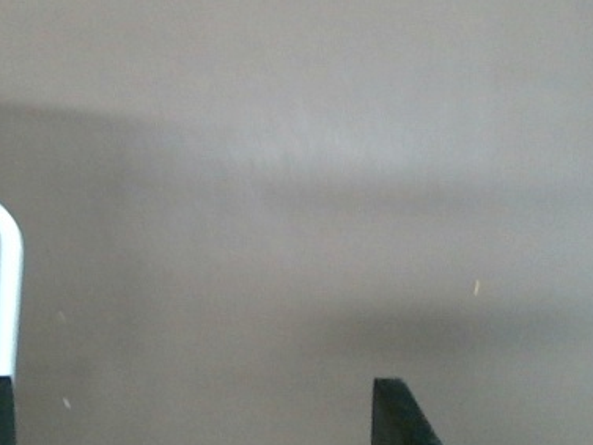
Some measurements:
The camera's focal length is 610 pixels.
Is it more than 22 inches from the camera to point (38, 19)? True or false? false
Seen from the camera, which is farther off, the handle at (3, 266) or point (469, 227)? That would be point (469, 227).
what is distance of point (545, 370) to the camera About 20.5 inches from the camera.
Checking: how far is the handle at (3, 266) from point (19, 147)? That's roughly 3.0 inches.
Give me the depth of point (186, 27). Point (186, 27) sits about 16.4 inches away.
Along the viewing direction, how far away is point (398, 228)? That's 18.7 inches.
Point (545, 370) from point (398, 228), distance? Close to 6.8 inches.
